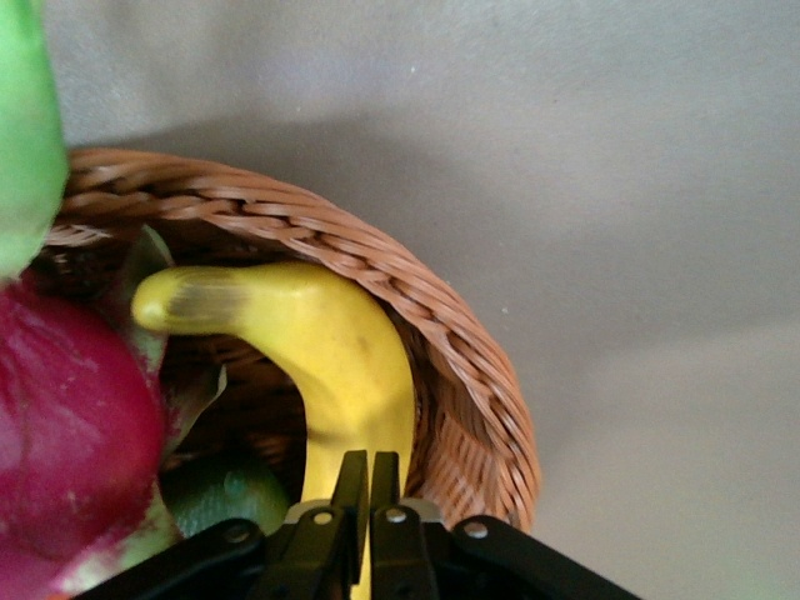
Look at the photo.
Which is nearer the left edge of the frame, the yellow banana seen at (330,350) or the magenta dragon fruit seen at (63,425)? the magenta dragon fruit
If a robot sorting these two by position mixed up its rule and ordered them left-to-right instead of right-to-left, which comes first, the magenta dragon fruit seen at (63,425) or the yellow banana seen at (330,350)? the magenta dragon fruit
